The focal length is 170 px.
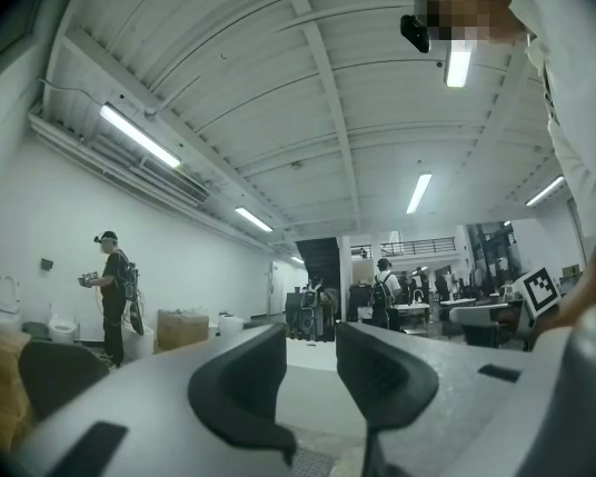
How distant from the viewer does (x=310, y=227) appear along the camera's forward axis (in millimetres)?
4580

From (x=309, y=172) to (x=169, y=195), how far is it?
2.43 m

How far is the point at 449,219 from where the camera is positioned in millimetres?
3530

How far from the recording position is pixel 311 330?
307.4 cm

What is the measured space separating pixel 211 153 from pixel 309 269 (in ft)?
15.01

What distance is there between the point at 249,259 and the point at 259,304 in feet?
5.17

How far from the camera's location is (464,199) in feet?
8.60

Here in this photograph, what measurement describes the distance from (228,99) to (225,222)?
315.0cm

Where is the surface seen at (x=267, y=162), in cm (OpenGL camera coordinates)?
(-46.0, 111.3, -235.4)

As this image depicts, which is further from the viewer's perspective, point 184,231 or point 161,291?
point 184,231

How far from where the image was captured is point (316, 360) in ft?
3.77

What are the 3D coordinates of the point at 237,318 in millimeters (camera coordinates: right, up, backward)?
(-1491, -1922, -3734)

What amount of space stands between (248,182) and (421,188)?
282.2 cm

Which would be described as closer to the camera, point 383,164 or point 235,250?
point 383,164

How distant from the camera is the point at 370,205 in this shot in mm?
3335

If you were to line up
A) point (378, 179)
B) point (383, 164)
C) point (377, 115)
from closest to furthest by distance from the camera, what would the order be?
point (377, 115), point (383, 164), point (378, 179)

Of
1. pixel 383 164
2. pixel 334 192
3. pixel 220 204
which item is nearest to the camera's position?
pixel 383 164

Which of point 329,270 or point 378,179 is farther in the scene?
point 329,270

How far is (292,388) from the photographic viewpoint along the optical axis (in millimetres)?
1044

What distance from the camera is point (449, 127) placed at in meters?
1.36

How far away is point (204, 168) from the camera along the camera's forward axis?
7.892 feet

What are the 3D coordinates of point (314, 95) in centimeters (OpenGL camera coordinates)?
(13.1, 143.5, -137.8)

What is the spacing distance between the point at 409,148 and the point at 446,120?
0.61 meters
